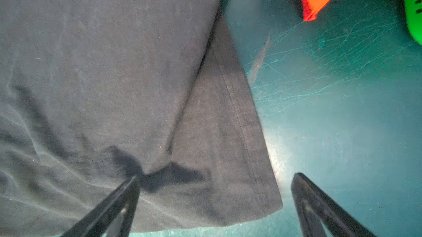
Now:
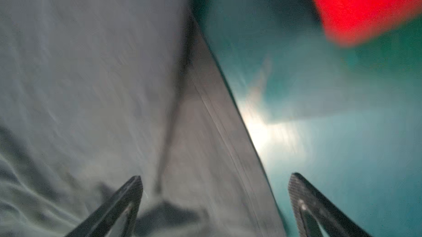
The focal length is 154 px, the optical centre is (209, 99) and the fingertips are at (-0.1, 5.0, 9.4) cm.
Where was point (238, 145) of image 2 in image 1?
[243, 105]
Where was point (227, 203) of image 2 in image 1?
[229, 161]
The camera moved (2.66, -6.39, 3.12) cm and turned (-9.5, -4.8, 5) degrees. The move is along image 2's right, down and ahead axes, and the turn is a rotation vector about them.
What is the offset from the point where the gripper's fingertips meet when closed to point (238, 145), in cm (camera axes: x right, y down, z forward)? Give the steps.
Match in image 1: (243, 105)
Lens distortion: small
With the camera's turn undone = (243, 105) rotated by (9.5, 4.8, -5) degrees = (256, 76)
Parallax in y = 76 - 145 = -69 px
Pixels from centre = 76 - 99 = -23 px
Depth = (focal length * move down - pixels from centre * move ahead) / parallax = (154 * (-6.39) - (-23) * 3.12) / (-69) = (-984.06 - (-71.76)) / (-69) = -912.3 / (-69) = 13.2 cm
Right of the camera = (x - centre x) * depth / focal length = (238 - 209) * 13.2 / 154 = 2.5 cm
Down from the camera = (y - centre y) * depth / focal length = (145 - 99) * 13.2 / 154 = 3.9 cm
Offset = (right, down, depth) - fingertips = (2.5, 3.9, 13.2) - (-0.1, 5.0, 9.4) = (2.6, -1.1, 3.8) cm
Between the fingers? no
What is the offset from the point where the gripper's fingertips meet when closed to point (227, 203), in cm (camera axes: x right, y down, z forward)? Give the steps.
Match in image 1: (229, 161)
Lens distortion: small
With the camera's turn undone = (229, 161) rotated by (9.5, 4.8, -5) degrees = (245, 131)
Parallax in y = 131 - 203 = -72 px
Pixels from centre = 131 - 99 = 32 px
Depth = (focal length * move down - pixels from centre * move ahead) / parallax = (154 * (-6.39) - 32 * 3.12) / (-72) = (-984.06 - 99.84) / (-72) = -1083.9 / (-72) = 15.1 cm
Right of the camera ≈ 1.8 cm
Down from the camera ≈ 9.7 cm
Offset = (right, down, depth) - fingertips = (1.8, 9.7, 15.1) - (-0.1, 5.0, 9.4) = (1.9, 4.7, 5.7) cm
Between the fingers? no
